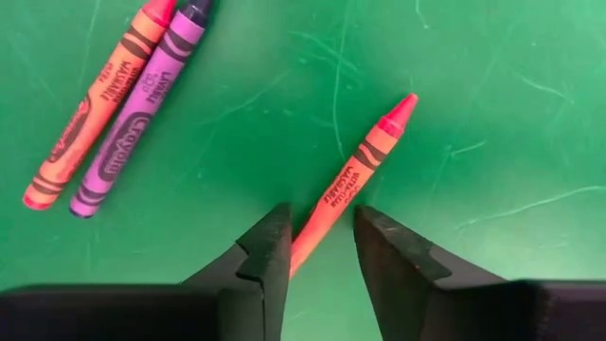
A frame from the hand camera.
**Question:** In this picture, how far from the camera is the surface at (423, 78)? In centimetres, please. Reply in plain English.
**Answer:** Estimated at 9.3cm.

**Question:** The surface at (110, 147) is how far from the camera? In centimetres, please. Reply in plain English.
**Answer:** Depth: 9.8cm.

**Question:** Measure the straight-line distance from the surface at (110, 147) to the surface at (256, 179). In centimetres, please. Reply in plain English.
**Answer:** Just about 4.8cm.

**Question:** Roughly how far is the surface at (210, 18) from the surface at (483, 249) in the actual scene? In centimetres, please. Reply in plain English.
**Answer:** ~12.0cm

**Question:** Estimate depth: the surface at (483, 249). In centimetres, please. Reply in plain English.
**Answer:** The surface at (483, 249) sits about 10.9cm away.

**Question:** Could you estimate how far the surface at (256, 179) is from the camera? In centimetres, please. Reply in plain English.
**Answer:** 10.8cm from the camera.

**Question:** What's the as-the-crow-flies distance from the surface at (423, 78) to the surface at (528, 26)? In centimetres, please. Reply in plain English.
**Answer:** 3.1cm or so.

